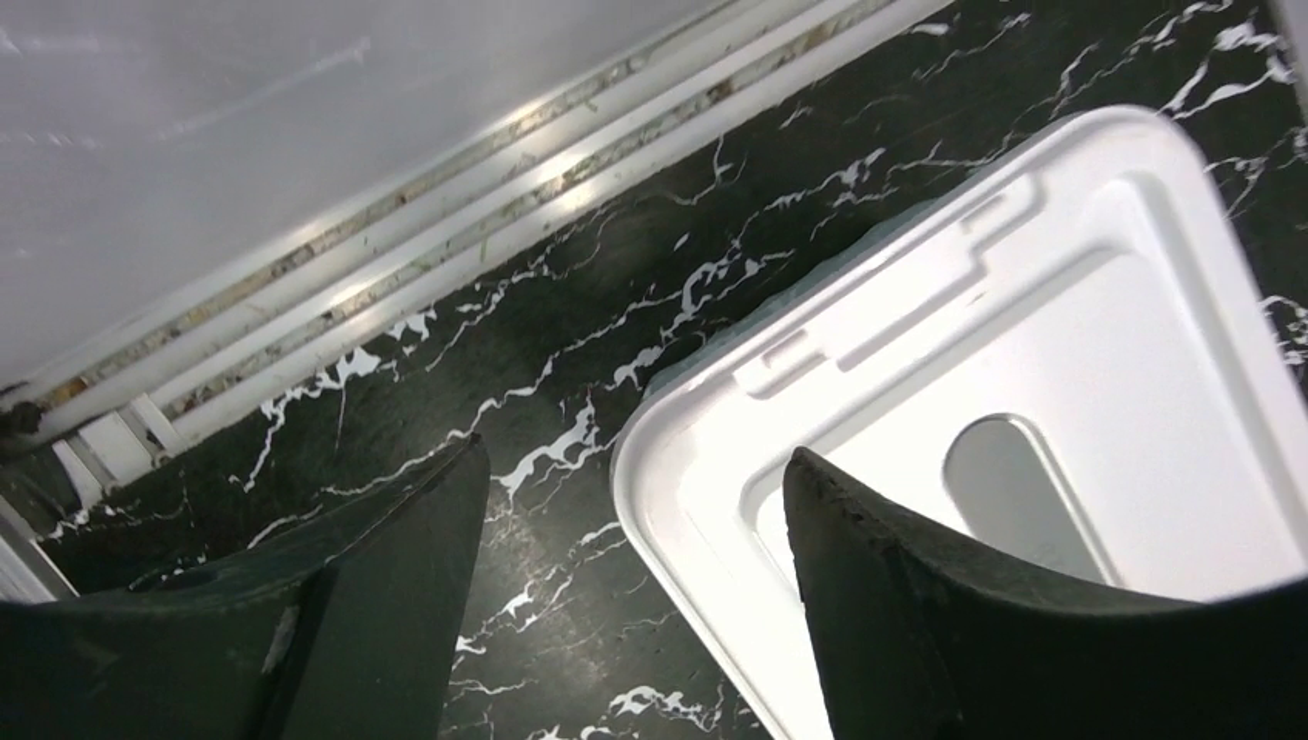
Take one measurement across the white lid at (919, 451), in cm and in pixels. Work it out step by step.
True span ≈ 21.3 cm
Endpoints: (644, 560), (1263, 316)
Span in the image = √((1263 - 644)² + (560 - 316)²) = 665 px
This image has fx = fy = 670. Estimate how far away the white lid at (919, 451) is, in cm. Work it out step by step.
Distance = focal length × true span / span in the image = 670 × 21.3 / 665 = 21.5 cm
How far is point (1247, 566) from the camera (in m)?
0.226
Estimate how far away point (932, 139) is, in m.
0.348
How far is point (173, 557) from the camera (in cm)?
33.7
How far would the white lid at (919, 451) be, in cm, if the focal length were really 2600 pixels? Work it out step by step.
Distance = focal length × true span / span in the image = 2600 × 21.3 / 665 = 83.3 cm
